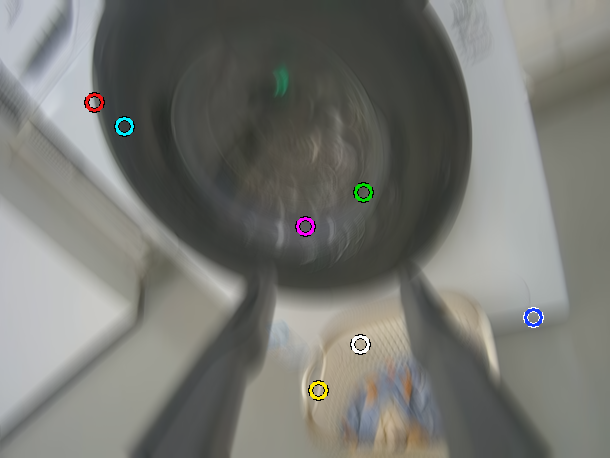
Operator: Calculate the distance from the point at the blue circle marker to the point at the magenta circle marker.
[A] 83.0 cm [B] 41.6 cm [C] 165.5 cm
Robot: [B]
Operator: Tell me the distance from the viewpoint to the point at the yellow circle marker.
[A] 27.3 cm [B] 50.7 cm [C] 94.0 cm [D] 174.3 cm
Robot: [B]
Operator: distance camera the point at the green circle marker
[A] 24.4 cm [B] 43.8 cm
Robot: [B]
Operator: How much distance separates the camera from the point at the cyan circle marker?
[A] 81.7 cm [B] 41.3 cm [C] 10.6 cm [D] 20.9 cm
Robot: [B]
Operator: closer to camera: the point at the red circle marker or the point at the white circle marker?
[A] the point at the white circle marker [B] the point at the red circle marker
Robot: [B]
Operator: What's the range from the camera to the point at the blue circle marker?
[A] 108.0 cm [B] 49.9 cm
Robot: [B]
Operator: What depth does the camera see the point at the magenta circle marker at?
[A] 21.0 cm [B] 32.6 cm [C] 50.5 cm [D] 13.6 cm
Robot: [C]
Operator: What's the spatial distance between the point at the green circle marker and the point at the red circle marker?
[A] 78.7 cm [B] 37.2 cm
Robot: [B]
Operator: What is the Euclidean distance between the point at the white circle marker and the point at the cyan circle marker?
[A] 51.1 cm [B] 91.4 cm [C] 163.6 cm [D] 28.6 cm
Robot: [A]
